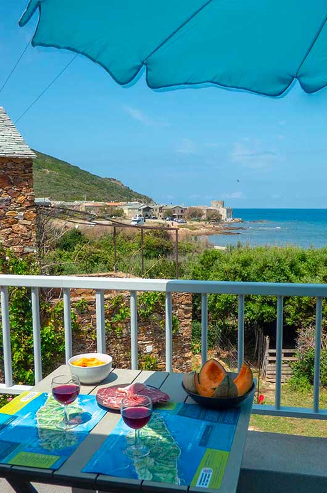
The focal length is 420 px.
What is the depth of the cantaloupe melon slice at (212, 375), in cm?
146.0
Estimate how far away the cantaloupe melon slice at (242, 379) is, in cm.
137.8
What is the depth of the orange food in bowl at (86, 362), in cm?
158.2
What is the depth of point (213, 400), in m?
1.307
